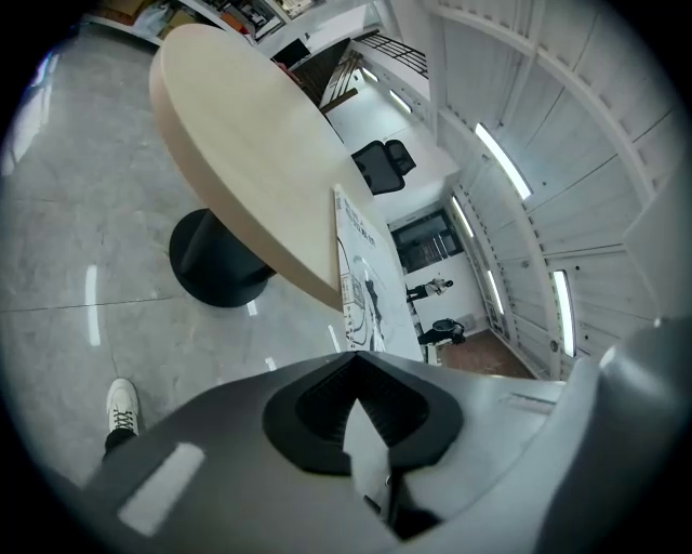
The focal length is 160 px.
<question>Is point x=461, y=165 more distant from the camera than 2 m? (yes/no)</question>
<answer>Yes</answer>
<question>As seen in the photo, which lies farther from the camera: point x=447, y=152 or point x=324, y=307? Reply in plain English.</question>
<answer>Point x=447, y=152 is the more distant one.</answer>
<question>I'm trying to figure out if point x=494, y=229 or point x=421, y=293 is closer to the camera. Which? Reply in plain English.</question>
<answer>Point x=494, y=229 is in front.</answer>
